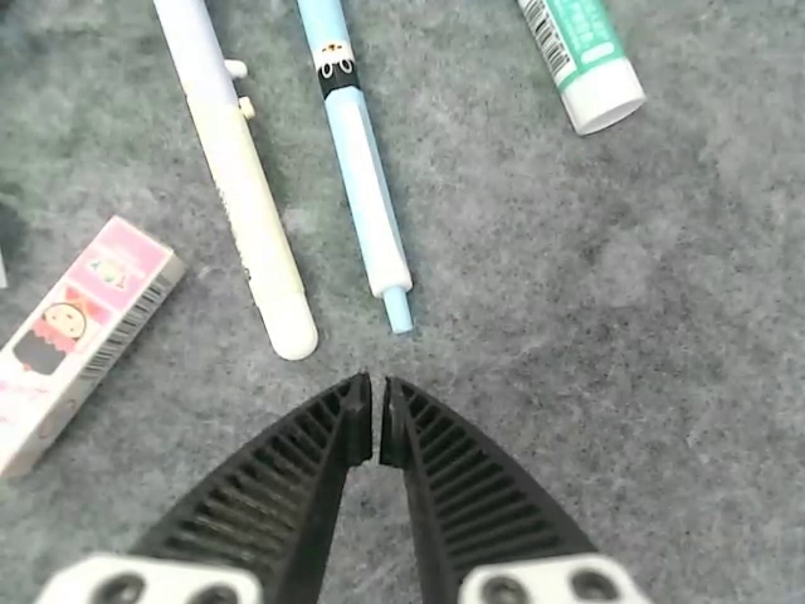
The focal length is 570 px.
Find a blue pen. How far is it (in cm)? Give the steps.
Pixel: (357, 162)
Endpoints: (340, 169), (379, 159)
Size in pixels = sqrt((379 - 340)^2 + (169 - 159)^2) = 40 px
Actual size ≈ 1.0 cm
Depth = focal length * actual size / size in pixels = 570 * 1.0 / 40 = 14.2 cm
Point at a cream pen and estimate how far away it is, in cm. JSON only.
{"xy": [239, 189], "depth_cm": 13.8}
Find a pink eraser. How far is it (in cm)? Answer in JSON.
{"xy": [77, 334], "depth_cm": 12.0}
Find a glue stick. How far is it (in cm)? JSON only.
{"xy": [580, 50], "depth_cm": 15.2}
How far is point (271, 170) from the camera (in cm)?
15.0
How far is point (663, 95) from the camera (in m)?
0.172
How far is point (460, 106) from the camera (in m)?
0.162
